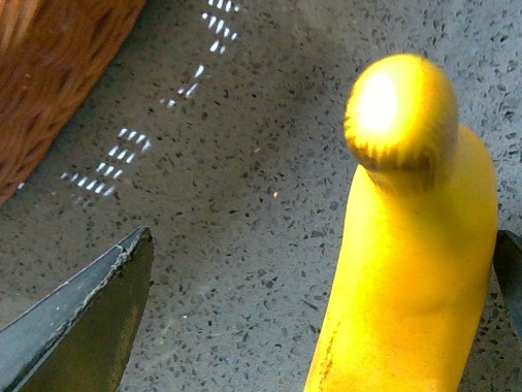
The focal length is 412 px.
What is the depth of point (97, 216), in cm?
17.2
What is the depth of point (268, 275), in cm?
14.8
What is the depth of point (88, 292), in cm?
7.3
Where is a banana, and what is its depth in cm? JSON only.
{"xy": [414, 248], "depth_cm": 7.9}
